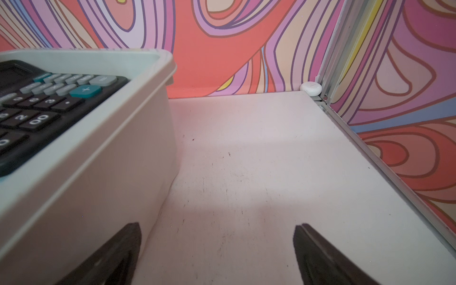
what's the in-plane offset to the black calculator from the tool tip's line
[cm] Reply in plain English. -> Translate 14.2 centimeters to the left and 5.9 centimeters up.
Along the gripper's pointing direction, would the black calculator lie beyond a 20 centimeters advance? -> No
